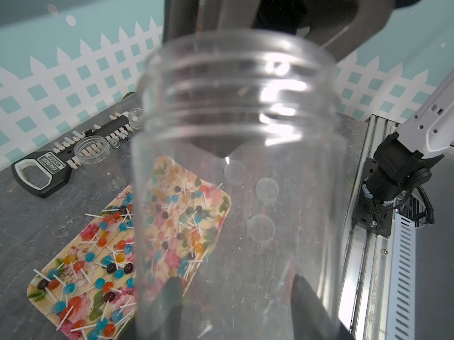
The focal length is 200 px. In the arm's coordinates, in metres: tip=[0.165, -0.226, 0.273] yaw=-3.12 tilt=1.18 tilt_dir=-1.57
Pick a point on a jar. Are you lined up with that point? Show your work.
Jar: at (237, 187)
Going straight down, the gripper lands at: (234, 288)
Gap right in the image ≈ -0.002 m
Gap up in the image ≈ 0.010 m
Image right, in the arm's axes = (cos(yaw), sin(yaw)) = (cos(-3.12), sin(-3.12)) = (-1.000, -0.022)
Image up, in the arm's axes = (-sin(yaw), cos(yaw)) = (0.022, -1.000)
Move = gap right * image right + gap up * image up = -0.002 * (-1.000, -0.022) + 0.010 * (0.022, -1.000) = (0.002, -0.010) m
New position = tip + move = (0.165, -0.226) + (0.002, -0.010) = (0.167, -0.236) m
Distance to move = sqrt(0.002^2 + (-0.010)^2) = 0.010 m
Lined up (within 0.02 m)? 0.010 < 0.02, so yes
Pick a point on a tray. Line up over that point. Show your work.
Tray: at (35, 292)
Going straight down, the gripper lands at: (234, 288)
Gap right in the image ≈ -0.289 m
Gap up in the image ≈ 0.050 m
Image right, in the arm's axes = (cos(yaw), sin(yaw)) = (cos(-3.12), sin(-3.12)) = (-1.000, -0.022)
Image up, in the arm's axes = (-sin(yaw), cos(yaw)) = (0.022, -1.000)
Move = gap right * image right + gap up * image up = -0.289 * (-1.000, -0.022) + 0.050 * (0.022, -1.000) = (0.290, -0.044) m
New position = tip + move = (0.165, -0.226) + (0.290, -0.044) = (0.455, -0.270) m
Distance to move = sqrt(0.290^2 + (-0.044)^2) = 0.293 m
Lined up to begin with (within 0.02 m)? 0.293 >= 0.02, so no
